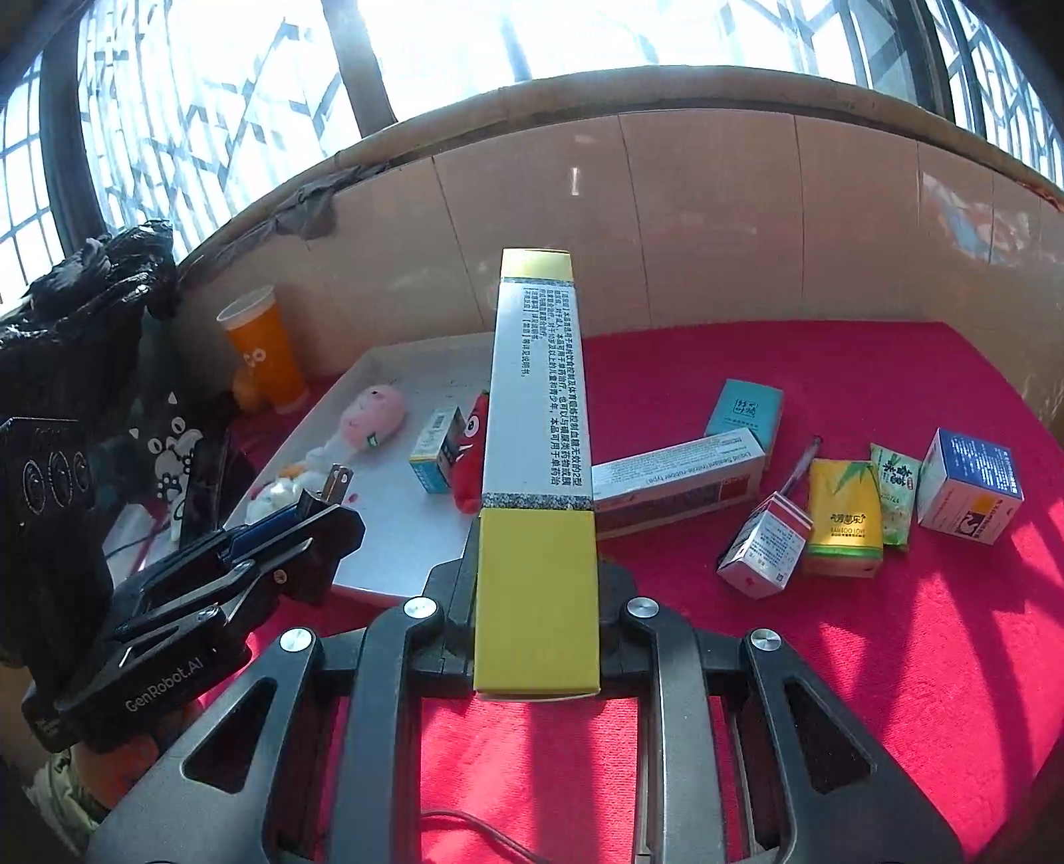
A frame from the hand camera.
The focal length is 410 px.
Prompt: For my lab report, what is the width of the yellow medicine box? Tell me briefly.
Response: 0.020 metres or so.

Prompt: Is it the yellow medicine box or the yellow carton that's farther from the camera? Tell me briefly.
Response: That's the yellow carton.

